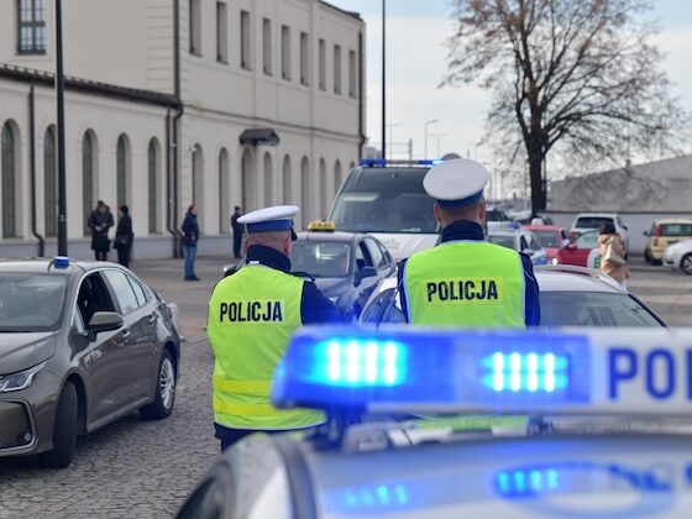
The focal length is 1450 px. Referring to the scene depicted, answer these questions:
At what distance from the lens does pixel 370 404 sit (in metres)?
2.47

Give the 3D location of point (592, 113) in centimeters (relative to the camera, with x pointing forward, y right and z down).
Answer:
(5901, 1002, -595)

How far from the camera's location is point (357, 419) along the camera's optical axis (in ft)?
9.93

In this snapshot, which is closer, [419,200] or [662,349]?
[662,349]

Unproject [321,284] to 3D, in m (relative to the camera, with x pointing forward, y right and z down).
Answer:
(16.88, -0.28, 0.29)

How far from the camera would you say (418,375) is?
245cm

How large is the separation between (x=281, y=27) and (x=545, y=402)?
55.3 meters

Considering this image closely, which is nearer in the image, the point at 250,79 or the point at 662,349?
the point at 662,349

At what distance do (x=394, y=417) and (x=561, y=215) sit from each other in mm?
63333

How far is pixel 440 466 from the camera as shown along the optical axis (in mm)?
2379

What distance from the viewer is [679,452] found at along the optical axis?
2.42 meters

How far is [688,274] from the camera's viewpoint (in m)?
42.8

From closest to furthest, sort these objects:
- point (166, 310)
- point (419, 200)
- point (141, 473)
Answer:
1. point (141, 473)
2. point (166, 310)
3. point (419, 200)

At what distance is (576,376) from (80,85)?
122ft

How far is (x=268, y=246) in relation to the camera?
226 inches

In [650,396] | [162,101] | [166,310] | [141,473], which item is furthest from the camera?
[162,101]

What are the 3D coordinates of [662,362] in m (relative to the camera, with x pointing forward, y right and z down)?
(2.45, 0.53, 0.17)

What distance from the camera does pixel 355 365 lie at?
97.0 inches

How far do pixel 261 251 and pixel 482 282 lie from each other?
97 cm

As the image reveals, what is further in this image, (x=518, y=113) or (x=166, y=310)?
(x=518, y=113)

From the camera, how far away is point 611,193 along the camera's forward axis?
66.0m

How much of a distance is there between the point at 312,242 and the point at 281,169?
38.3 metres

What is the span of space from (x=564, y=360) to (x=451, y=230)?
2865 millimetres
